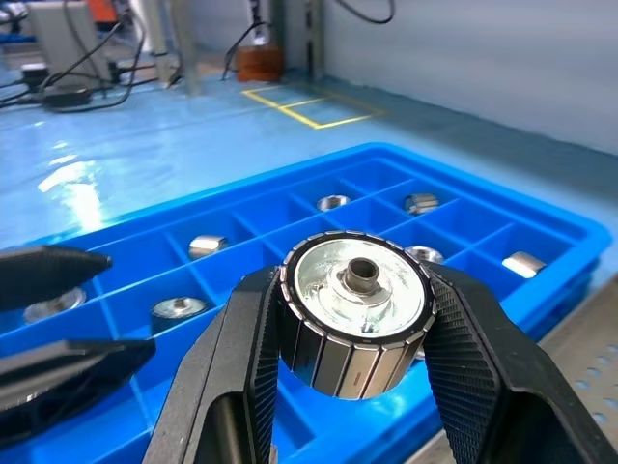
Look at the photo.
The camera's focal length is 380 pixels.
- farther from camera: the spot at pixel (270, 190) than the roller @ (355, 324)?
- Yes
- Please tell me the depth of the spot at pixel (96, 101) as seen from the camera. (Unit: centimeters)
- Approximately 78.3 centimeters.
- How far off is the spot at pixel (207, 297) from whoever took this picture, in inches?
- Somewhere near 9.6 inches.
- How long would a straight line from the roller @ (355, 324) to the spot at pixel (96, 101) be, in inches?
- It comes to 34.4 inches.
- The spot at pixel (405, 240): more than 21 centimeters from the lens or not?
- Yes
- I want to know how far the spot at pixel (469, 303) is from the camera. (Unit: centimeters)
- Roughly 7.6 centimeters.
